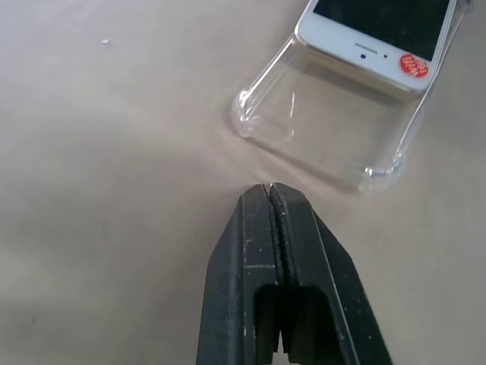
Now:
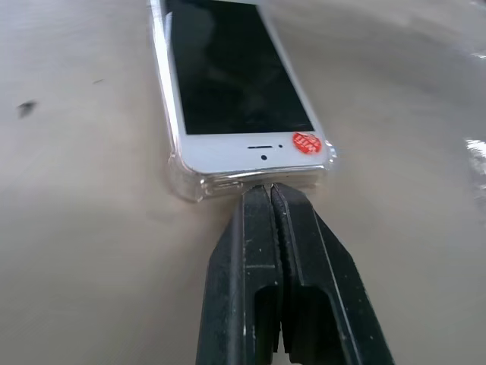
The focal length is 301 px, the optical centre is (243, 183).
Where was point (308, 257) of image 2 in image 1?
on the gripper
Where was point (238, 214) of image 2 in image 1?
on the gripper
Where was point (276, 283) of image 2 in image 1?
on the gripper
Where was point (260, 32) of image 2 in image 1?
out of view
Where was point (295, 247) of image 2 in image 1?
on the gripper
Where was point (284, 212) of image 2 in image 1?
on the gripper
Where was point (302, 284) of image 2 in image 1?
on the gripper
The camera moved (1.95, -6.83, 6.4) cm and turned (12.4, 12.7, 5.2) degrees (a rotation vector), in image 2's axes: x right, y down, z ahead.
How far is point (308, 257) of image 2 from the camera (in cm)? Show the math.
Same point in image 1: it moves with the camera, so can't triangulate
Estimated depth ≈ 6.2 cm
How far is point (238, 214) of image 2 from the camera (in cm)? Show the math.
Same point in image 1: it moves with the camera, so can't triangulate
Estimated depth ≈ 7.8 cm
